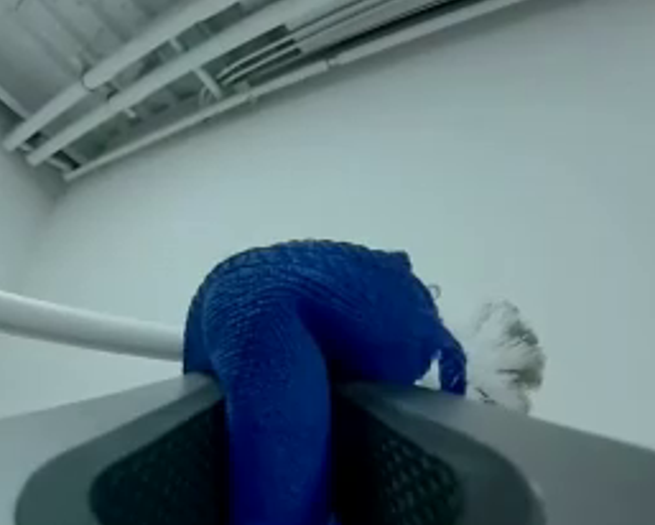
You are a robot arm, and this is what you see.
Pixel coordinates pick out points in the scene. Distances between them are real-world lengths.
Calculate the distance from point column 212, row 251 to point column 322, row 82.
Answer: 82 cm
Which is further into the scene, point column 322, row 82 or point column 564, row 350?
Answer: point column 322, row 82
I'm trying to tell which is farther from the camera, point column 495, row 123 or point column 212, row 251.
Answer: point column 212, row 251
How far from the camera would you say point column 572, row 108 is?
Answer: 92 cm
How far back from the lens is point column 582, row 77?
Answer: 94 cm
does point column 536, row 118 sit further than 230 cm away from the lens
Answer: no
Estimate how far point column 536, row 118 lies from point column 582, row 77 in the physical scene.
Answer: 21 cm
